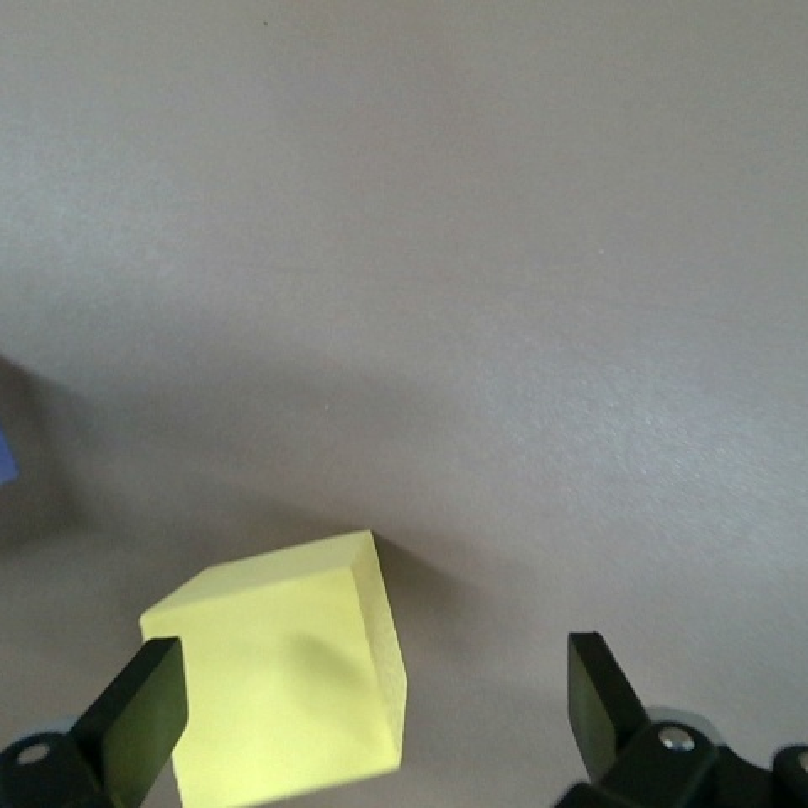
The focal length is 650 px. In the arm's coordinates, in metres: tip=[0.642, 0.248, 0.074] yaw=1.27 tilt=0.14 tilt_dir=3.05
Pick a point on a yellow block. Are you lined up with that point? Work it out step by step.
Yellow block: pixel (295, 677)
Spot straight below the gripper: (396, 573)
Gap right in the image ≈ -0.026 m
Gap up in the image ≈ -0.015 m
Image right, in the arm's axes = (cos(yaw), sin(yaw)) = (cos(1.27), sin(1.27)) = (0.296, 0.955)
Image up, in the arm's axes = (-sin(yaw), cos(yaw)) = (-0.955, 0.296)
Move = gap right × image right + gap up × image up = -0.026 × (0.296, 0.955) + (-0.015) × (-0.955, 0.296) = (0.007, -0.029) m
Target = tip + move = (0.642, 0.248) + (0.007, -0.029) = (0.649, 0.219) m
Distance to move = √(0.007² + (-0.029)²) = 0.030 m
Lined up (within 0.02 m)? 0.030 ≥ 0.02, so no
